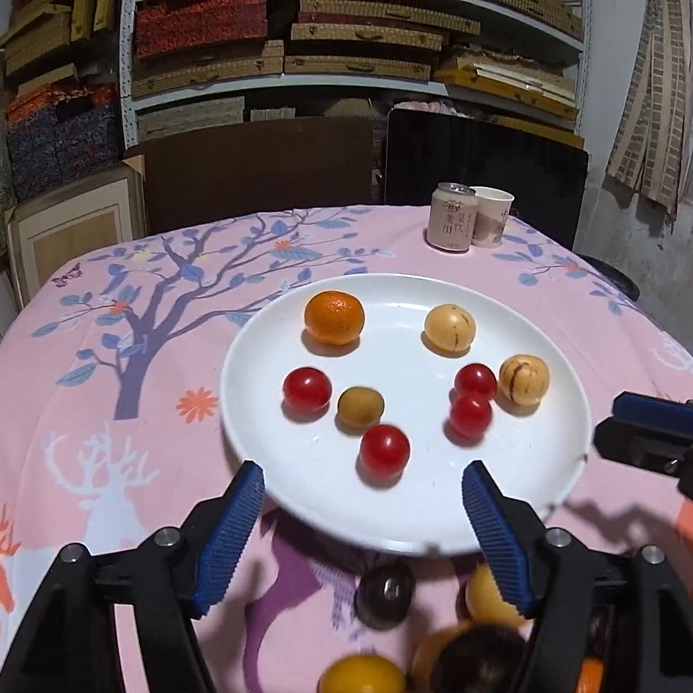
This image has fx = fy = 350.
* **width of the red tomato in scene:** 2.8 centimetres
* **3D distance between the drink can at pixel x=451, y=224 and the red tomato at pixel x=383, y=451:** 37.1 centimetres
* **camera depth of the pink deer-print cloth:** 20.2 centimetres
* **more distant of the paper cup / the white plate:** The paper cup
